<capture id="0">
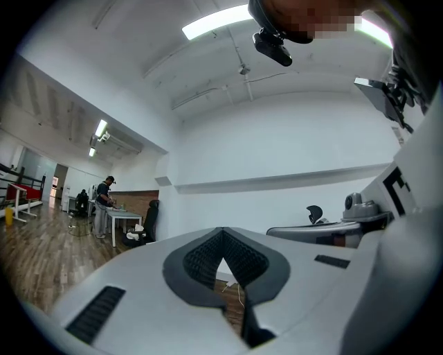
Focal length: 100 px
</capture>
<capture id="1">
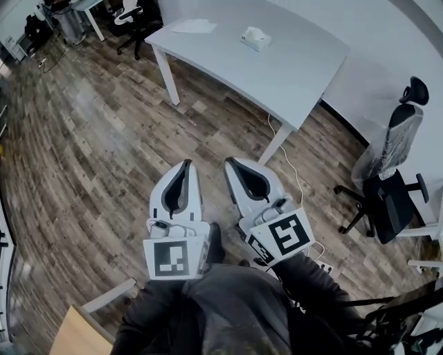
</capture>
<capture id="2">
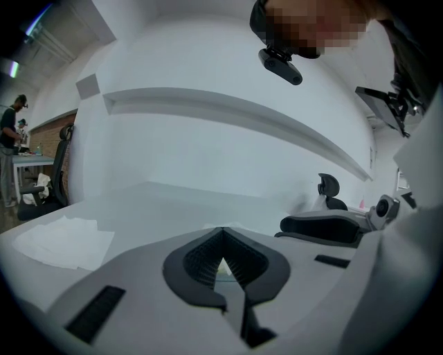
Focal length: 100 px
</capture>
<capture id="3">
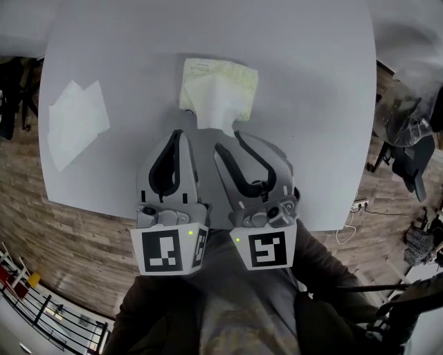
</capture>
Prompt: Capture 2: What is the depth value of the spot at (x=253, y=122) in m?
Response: 0.86 metres

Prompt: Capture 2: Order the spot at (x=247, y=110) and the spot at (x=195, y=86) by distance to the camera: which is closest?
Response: the spot at (x=195, y=86)

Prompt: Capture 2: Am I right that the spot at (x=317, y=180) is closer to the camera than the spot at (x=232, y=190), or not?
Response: no

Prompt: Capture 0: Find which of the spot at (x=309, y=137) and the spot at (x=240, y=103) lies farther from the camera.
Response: the spot at (x=240, y=103)

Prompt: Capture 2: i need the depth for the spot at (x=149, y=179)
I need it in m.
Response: 0.78 metres

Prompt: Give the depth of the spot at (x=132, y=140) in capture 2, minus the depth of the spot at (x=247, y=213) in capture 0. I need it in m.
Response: -0.70 metres

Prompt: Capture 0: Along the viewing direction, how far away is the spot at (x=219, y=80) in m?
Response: 1.54 metres

